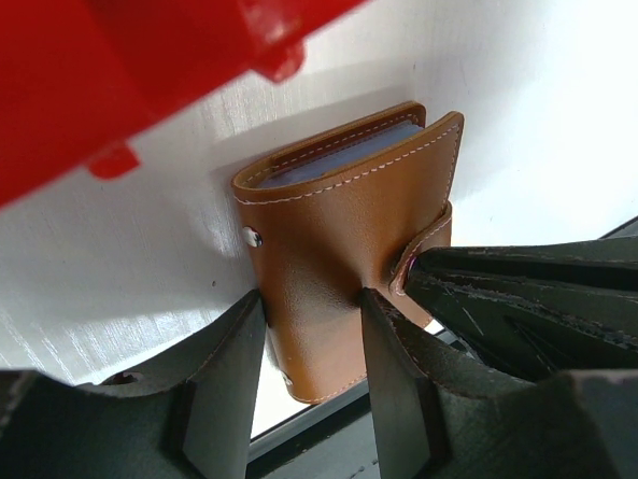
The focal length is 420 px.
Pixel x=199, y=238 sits 12.3 cm from the camera.
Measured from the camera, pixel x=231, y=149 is 11.3 cm away.
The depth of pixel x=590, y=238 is 29.2 cm.
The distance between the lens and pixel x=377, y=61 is 12.3 cm.
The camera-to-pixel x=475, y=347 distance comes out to 14.1 cm.
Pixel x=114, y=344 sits 12.6 cm from the camera.
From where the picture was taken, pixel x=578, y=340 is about 11.0 cm away.
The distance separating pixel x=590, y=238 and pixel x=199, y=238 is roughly 28.0 cm.
